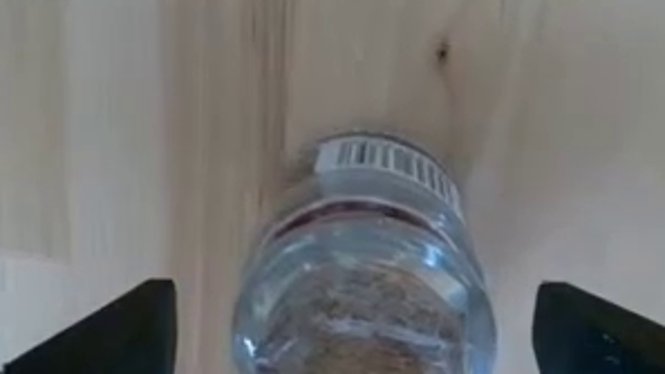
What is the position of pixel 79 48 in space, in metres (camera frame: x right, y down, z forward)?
(-0.052, -0.028, 0.146)

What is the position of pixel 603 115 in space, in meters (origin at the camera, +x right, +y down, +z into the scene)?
(0.053, -0.014, 0.145)

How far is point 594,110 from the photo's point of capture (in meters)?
0.145

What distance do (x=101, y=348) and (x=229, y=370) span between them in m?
0.094

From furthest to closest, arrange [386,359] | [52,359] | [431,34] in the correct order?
[431,34]
[386,359]
[52,359]

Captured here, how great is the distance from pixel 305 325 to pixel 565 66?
0.246 ft

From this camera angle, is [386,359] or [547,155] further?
[547,155]

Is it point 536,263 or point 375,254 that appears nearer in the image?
point 375,254

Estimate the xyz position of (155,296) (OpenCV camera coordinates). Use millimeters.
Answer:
(-24, 15, 97)

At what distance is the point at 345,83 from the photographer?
0.478 ft

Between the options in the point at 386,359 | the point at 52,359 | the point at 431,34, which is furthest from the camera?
the point at 431,34

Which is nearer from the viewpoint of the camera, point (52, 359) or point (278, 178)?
point (52, 359)

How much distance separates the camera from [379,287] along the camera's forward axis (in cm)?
10.4

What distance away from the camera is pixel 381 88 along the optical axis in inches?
5.73

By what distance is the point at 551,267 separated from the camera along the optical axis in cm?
15.6

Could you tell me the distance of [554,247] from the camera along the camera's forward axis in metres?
0.155

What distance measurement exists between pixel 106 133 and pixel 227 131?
26 mm

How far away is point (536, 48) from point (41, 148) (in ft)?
0.342

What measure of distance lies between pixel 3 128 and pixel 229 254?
0.183ft

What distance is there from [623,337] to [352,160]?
0.062m

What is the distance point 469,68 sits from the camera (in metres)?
0.143

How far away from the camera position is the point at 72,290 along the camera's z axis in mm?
165

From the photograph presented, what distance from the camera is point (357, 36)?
0.143m
